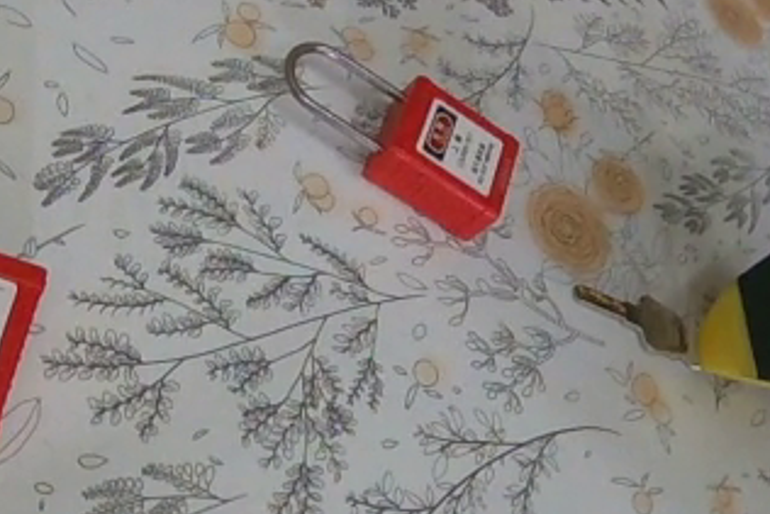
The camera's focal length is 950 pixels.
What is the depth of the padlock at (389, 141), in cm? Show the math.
Physical span ≈ 4.1 cm
Edge pixels: (366, 178), (430, 80)
Span in the image = sqrt((430 - 366)^2 + (178 - 80)^2) = 117 px
Depth = focal length * physical span / span in the image = 950 * 4.1 / 117 = 33.3 cm
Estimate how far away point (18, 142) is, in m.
0.264
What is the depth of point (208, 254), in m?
0.279
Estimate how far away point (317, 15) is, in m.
0.347
